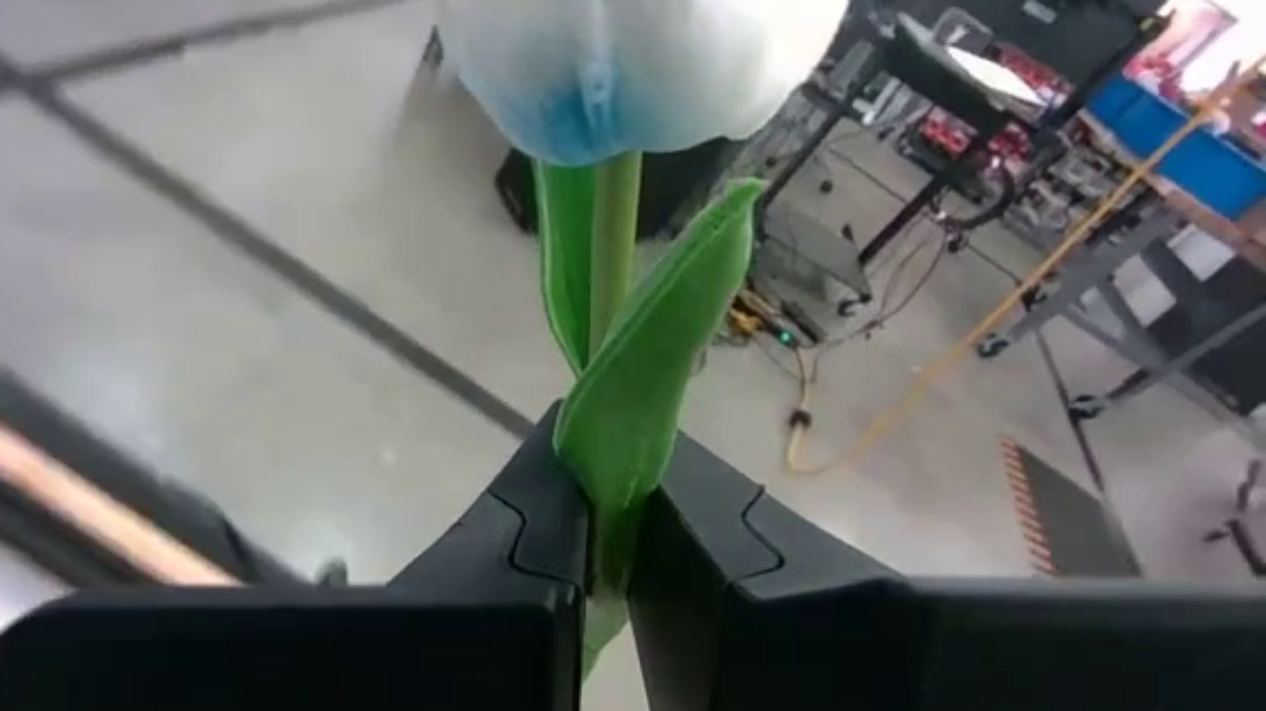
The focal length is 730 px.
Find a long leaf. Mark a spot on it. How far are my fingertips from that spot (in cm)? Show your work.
Where the fingertips would meet: at (614, 439), depth ≈ 10.9 cm
Long leaf: at (616, 434), depth ≈ 8.2 cm
Ahead = object depth - fingertip depth = 8.2 - 10.9 = -2.7 cm
Right of the fingertips ≈ -0.2 cm
Down from the fingertips ≈ -0.5 cm
Straight-line distance = √(ahead² + right² + down²) = √((-2.7)² + (-0.2)² + (-0.5)²) = 2.8 cm
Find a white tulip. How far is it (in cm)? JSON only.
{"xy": [634, 28], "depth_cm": 7.4}
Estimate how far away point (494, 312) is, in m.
2.00
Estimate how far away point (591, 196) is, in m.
0.09
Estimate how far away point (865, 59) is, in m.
2.74
